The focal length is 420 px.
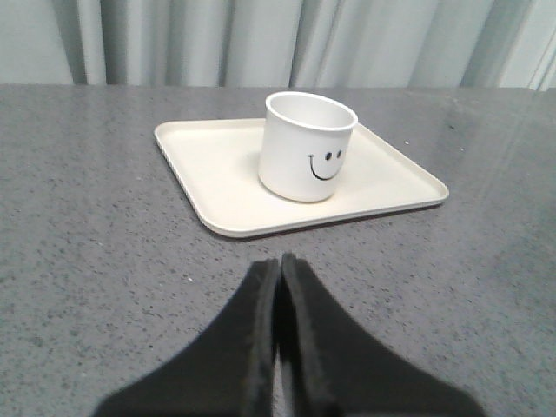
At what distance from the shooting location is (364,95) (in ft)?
2.628

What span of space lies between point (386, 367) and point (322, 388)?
12 mm

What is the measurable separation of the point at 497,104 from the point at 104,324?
88.2cm

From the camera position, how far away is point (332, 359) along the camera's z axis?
0.229ft

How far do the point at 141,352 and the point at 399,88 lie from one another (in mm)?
772

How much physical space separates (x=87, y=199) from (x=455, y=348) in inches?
12.91

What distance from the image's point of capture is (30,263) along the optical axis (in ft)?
1.022

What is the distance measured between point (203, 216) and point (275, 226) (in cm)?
6.4

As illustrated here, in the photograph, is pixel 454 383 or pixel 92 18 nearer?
pixel 454 383

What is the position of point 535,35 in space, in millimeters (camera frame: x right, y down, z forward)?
(592, -355, 989)

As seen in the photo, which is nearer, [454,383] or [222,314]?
[222,314]

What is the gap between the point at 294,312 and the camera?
0.090m

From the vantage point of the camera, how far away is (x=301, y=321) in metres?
0.085

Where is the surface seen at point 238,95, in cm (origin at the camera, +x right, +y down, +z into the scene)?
(-6.4, -14.9, 68.1)

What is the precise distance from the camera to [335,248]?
388 millimetres

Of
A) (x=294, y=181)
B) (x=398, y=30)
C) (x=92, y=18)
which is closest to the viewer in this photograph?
(x=294, y=181)

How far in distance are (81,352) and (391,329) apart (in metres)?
0.210

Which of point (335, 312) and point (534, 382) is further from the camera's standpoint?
point (534, 382)

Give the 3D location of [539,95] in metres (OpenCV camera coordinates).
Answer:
(0.622, -0.222, 1.023)

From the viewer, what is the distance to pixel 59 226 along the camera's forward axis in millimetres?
350

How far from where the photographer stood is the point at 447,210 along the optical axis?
0.482 m

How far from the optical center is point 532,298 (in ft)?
1.234

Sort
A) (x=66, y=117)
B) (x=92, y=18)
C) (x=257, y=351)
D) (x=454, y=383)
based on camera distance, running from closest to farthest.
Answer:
(x=257, y=351)
(x=454, y=383)
(x=66, y=117)
(x=92, y=18)
